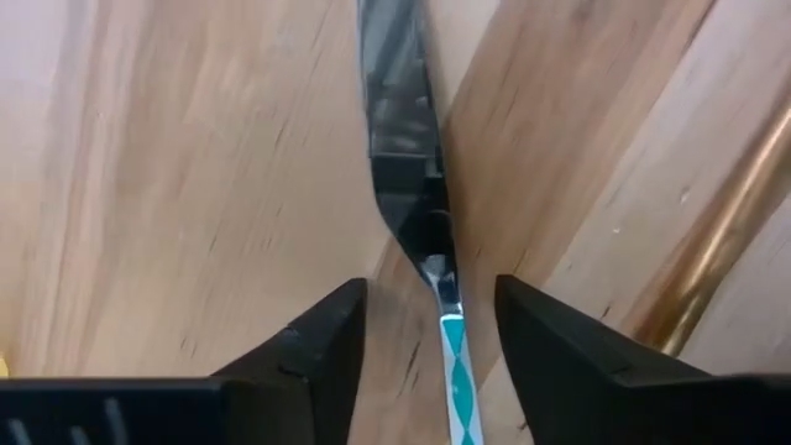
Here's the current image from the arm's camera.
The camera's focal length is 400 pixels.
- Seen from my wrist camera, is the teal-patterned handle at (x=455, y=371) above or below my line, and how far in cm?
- Should be 1.4 cm down.
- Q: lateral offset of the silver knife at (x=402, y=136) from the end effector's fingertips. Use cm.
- Roughly 0.9 cm to the left for the silver knife at (x=402, y=136).
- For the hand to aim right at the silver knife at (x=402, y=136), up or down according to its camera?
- Go up.
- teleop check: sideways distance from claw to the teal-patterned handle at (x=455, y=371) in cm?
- I'd say 0.4 cm to the right.
